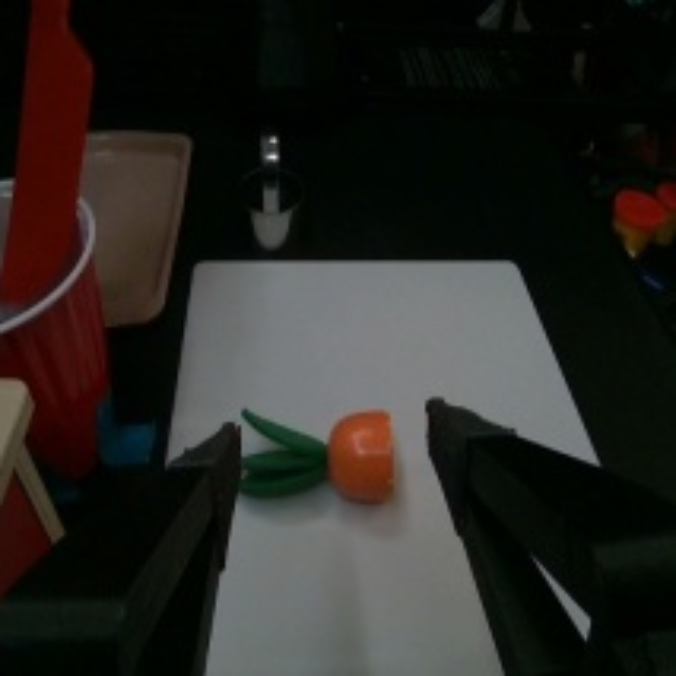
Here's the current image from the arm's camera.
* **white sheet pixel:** (363, 629)
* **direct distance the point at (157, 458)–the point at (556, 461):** 26 cm.
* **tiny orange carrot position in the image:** (369, 455)
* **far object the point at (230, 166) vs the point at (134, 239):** The point at (230, 166).
